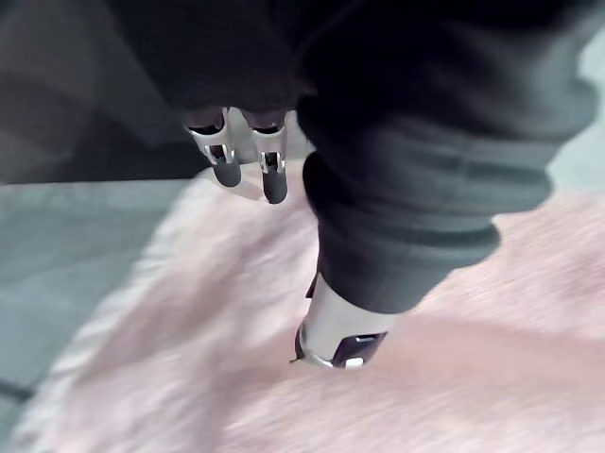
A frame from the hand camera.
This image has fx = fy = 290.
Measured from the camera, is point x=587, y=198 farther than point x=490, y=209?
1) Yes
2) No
1)
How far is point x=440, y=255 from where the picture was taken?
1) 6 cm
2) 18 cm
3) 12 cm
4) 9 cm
1)
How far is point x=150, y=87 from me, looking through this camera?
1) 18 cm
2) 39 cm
1)
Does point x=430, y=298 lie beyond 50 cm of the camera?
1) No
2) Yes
1)
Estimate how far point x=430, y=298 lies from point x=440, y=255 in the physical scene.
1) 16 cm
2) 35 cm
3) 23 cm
1)
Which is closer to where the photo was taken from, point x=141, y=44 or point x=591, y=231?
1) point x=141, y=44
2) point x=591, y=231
1)
